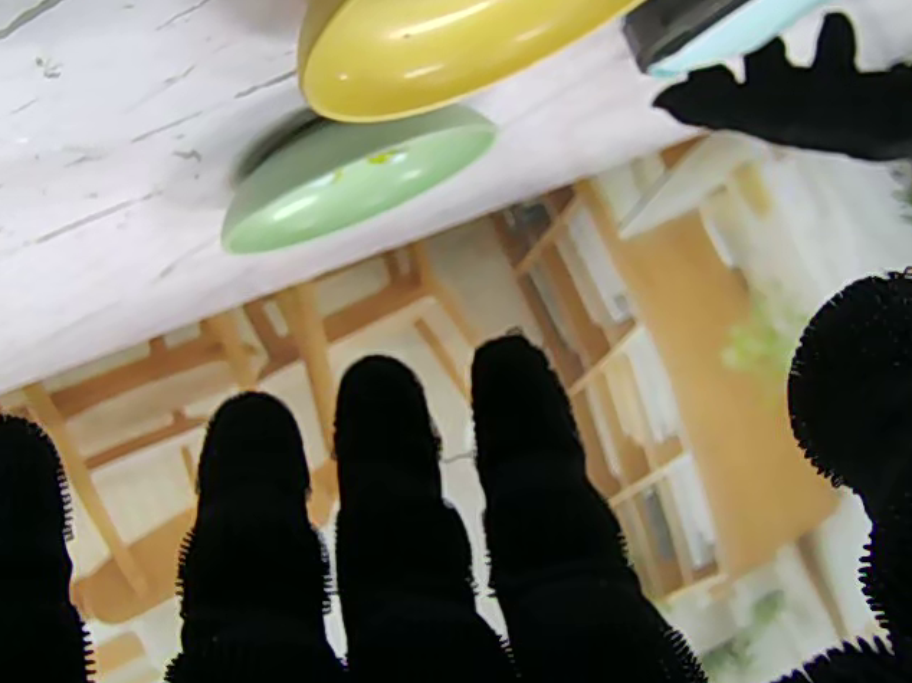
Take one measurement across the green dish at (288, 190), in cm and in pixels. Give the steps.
Physical size ≈ 8.4 cm
Edges: (224, 218), (481, 115)
Apparent size = √((481 - 224)² + (218 - 115)²) = 277 px
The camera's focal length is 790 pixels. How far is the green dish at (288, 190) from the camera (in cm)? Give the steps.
Distance = focal length × physical size / apparent size = 790 × 8.4 / 277 = 24.0 cm
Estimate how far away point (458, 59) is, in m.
0.20
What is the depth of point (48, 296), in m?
0.28
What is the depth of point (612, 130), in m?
0.43
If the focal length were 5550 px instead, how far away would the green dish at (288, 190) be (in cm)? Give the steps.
Distance = focal length × physical size / apparent size = 5550 × 8.4 / 277 = 168.3 cm
